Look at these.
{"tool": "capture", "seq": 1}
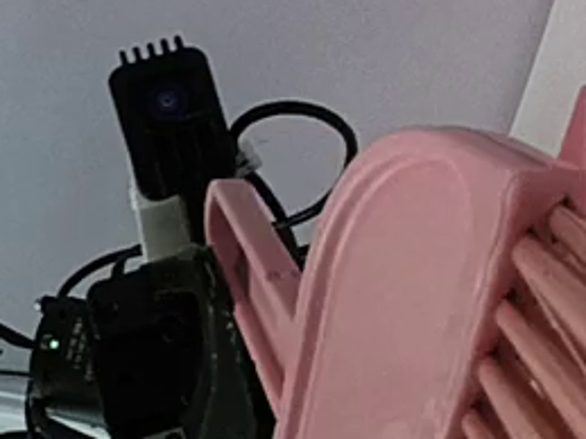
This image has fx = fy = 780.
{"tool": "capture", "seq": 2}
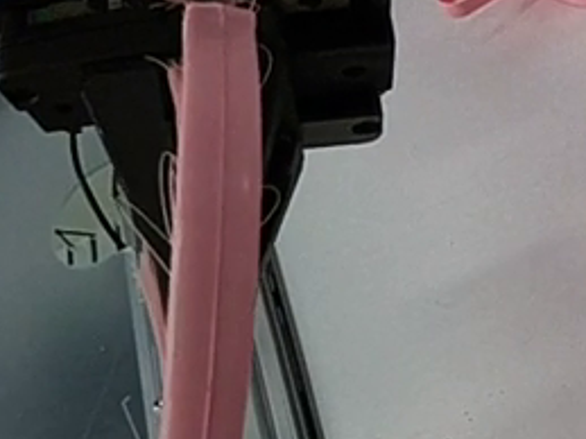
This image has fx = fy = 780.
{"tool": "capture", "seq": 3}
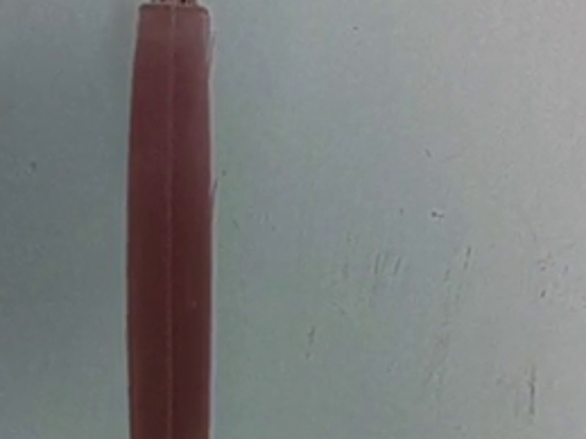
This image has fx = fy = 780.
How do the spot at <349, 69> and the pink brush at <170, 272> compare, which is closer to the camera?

pink brush at <170, 272>

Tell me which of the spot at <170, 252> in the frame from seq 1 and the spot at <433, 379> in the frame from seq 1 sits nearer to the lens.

spot at <433, 379> in the frame from seq 1

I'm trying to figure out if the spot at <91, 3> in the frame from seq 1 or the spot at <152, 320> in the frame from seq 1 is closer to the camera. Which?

spot at <152, 320> in the frame from seq 1

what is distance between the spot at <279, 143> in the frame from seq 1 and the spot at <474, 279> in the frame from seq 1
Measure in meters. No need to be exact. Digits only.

0.68

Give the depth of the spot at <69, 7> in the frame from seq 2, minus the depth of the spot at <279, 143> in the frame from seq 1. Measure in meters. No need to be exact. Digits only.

-0.57

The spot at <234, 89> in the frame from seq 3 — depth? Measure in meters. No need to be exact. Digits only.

0.27

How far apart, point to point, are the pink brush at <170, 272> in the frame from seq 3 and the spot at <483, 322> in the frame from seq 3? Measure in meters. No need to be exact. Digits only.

0.23

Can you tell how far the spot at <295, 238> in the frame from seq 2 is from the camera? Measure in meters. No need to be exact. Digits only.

0.50

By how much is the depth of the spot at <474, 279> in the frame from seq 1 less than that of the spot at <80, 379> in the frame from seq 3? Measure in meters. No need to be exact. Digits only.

0.16

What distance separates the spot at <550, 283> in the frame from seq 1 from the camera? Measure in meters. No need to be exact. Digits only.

0.07

